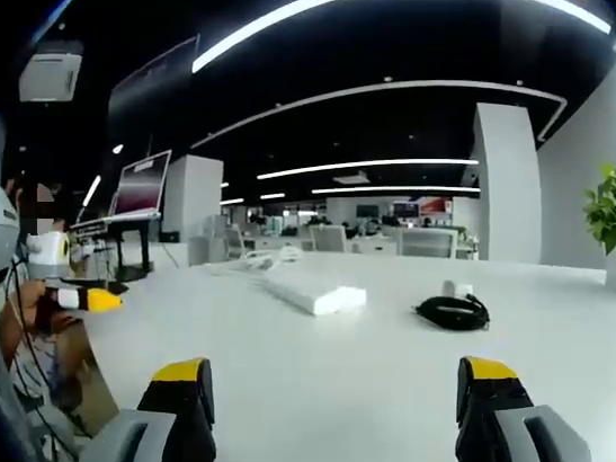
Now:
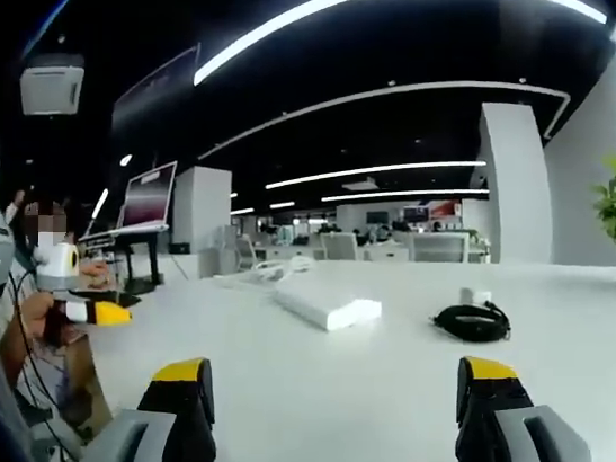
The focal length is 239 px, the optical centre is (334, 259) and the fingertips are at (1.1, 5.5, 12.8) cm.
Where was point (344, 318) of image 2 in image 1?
[330, 304]
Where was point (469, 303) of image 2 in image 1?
[451, 295]
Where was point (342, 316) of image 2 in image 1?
[328, 301]
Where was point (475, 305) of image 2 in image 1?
[457, 297]
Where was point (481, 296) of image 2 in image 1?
[463, 289]
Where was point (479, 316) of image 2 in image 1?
[459, 307]
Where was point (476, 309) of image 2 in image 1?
[458, 301]
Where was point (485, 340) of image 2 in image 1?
[465, 329]
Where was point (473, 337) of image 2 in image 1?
[453, 326]
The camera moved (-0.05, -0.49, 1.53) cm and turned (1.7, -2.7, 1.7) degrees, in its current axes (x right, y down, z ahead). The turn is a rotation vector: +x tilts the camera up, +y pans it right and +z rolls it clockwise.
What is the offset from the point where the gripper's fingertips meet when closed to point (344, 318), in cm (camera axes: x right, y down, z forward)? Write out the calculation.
Match in image 1: (330, 304)
Lens distortion: small
Without the rotation = (330, 304) rotated by (-1.7, 2.7, -1.7) degrees = (343, 311)
Shift in y = 311 − 318 = -7 px, too small to triangulate
Depth by eye ≈ 30.9 cm
Right of the camera ≈ 1.3 cm
Down from the camera ≈ 7.9 cm
From the fingertips = (right, down, depth) − fingertips = (1.3, 7.9, 30.9) − (1.1, 5.5, 12.8) = (0.2, 2.4, 18.1) cm
Would closing now pinch that exact spot? no
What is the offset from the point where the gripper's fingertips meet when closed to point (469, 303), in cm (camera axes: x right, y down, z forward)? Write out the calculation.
Match in image 1: (451, 295)
Lens distortion: too large to triangulate
Depth by eye ≈ 30.7 cm
Right of the camera ≈ 19.7 cm
Down from the camera ≈ 6.5 cm
From the fingertips = (right, down, depth) − fingertips = (19.7, 6.5, 30.7) − (1.1, 5.5, 12.8) = (18.6, 1.0, 17.9) cm
Would closing now pinch that exact spot? no
